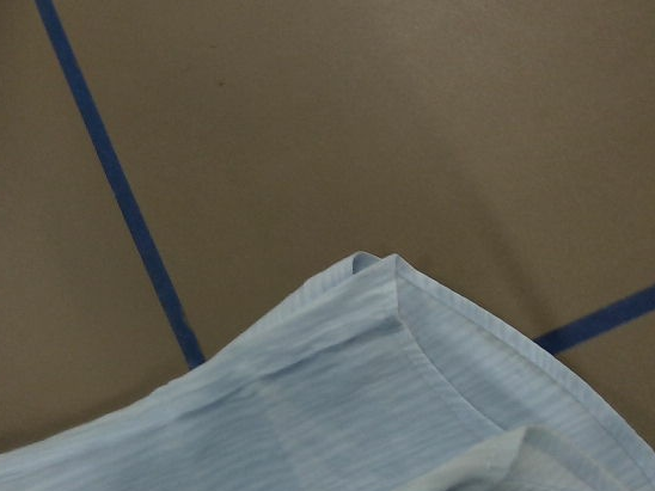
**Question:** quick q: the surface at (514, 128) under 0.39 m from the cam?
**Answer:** Yes.

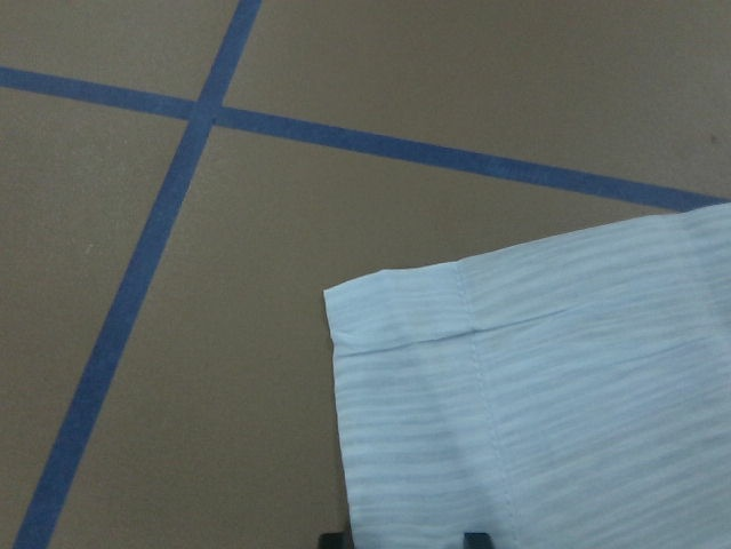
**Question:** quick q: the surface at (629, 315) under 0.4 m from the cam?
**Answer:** Yes.

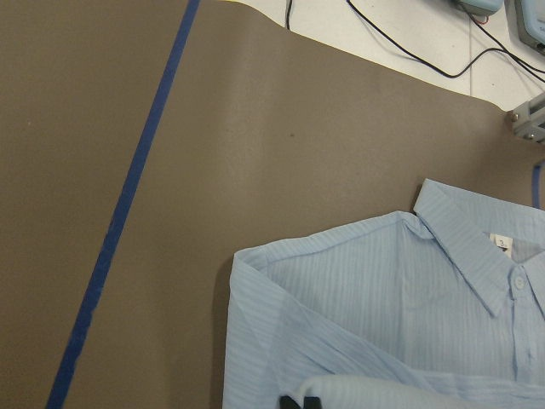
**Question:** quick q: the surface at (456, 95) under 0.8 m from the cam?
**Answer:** Yes.

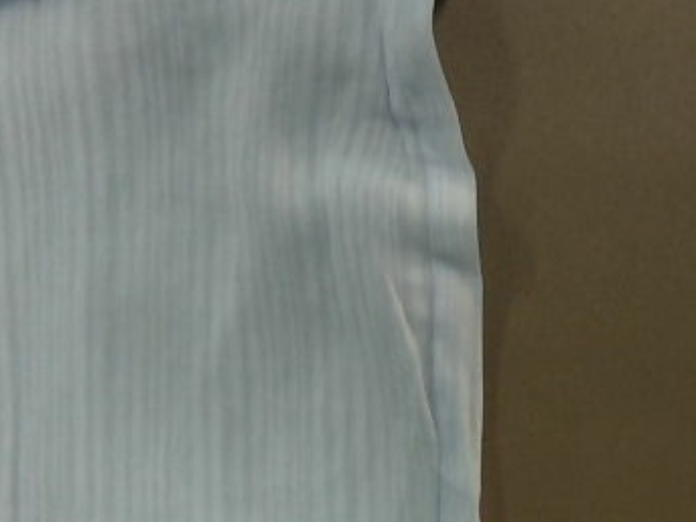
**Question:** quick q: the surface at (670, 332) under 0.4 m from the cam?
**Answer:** Yes.

